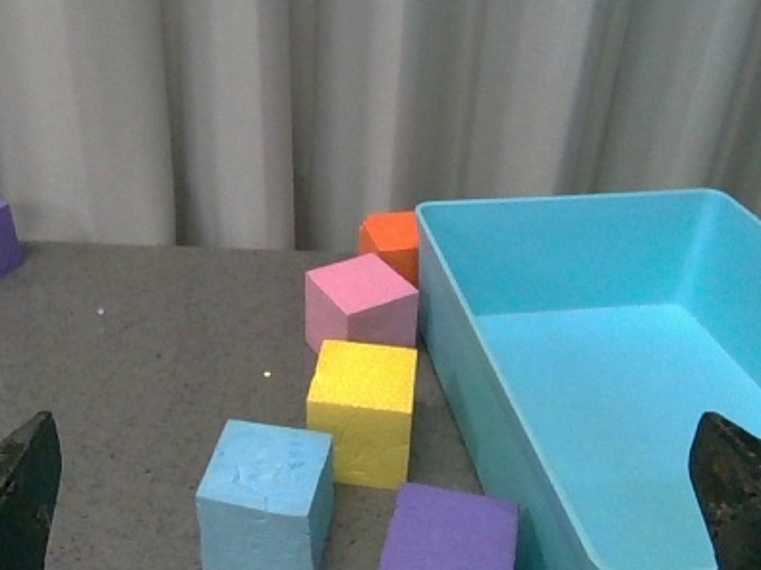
Operator: Give the horizontal offset in the image from the fingertips to the block at pixel (267, 484). (Unit: m) Roughly is fine. Tell me briefly.
Robot: It comes to 0.02 m left.
Operator: State the distance between the gripper fingertips and the purple cube at pixel (447, 555). (Unit: m) Roughly is fine. Tell me briefly.
Robot: It measures 0.27 m.
Operator: tcp to the block at pixel (267, 484) along the approach axis, how far
(Unit: m) Roughly is fine. Tell me briefly.
Robot: 0.20 m ahead.
